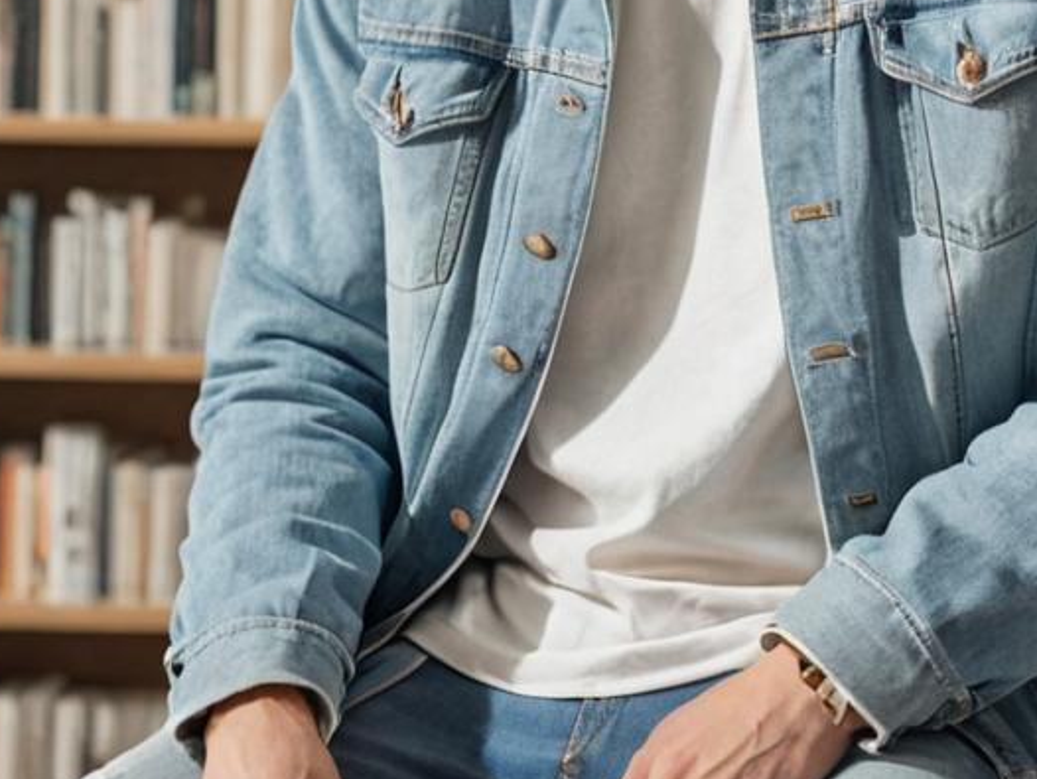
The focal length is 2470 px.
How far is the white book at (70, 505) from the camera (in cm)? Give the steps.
Endpoints: (74, 427), (74, 604)
Physical size ≈ 23.0 cm
Size in pixels = 604 - 427 = 177 px
Depth = focal length · physical size / size in pixels = 2470 · 23.0 / 177 = 321.0 cm
